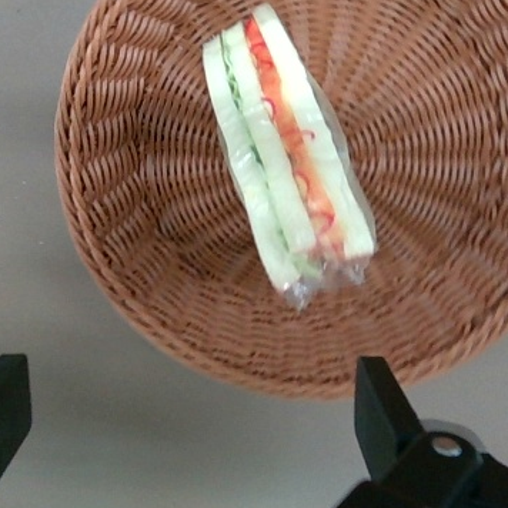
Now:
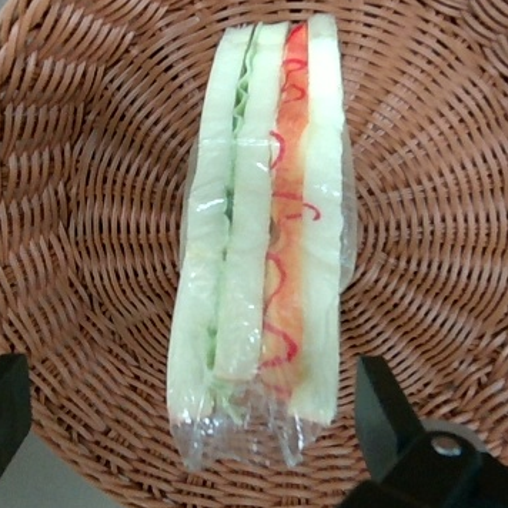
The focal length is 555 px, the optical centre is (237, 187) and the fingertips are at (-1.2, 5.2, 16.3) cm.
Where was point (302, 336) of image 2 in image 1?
[333, 207]
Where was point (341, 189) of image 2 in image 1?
[321, 113]
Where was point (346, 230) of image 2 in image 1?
[334, 136]
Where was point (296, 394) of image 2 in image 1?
[345, 241]
